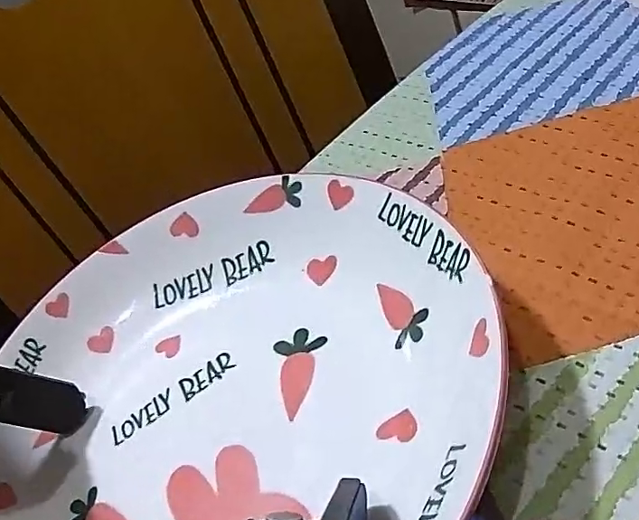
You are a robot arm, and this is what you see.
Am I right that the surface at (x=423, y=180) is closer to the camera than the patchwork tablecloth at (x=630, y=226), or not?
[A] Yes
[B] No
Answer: B
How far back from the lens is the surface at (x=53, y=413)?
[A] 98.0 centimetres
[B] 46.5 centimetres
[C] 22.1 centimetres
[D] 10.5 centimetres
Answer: C
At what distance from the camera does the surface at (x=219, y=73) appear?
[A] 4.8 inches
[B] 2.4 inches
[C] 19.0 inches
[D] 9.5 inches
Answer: C
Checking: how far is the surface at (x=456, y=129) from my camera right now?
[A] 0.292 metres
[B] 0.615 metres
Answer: A
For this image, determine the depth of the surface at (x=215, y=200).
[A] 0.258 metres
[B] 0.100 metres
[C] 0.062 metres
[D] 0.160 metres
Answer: A
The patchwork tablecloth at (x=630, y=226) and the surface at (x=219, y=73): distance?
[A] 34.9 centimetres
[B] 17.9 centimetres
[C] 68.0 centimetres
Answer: A
